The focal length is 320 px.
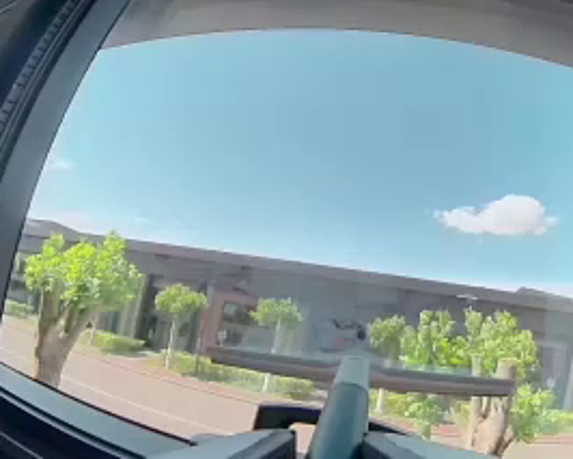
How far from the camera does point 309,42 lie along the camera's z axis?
398 millimetres

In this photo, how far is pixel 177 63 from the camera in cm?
43.6

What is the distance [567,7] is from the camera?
0.35m

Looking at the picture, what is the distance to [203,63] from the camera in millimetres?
427

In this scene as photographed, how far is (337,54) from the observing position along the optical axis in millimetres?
384

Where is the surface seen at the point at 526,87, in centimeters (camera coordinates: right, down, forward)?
(28.1, -18.1, 32.0)

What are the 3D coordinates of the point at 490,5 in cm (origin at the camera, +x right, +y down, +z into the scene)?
(27.7, -33.3, 37.2)

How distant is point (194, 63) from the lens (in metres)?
0.43

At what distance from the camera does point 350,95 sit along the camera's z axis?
36.6 cm

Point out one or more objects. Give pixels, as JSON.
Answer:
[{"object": "squeegee", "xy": [341, 397]}]

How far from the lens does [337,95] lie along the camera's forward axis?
0.37 metres

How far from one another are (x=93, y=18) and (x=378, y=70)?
0.44m
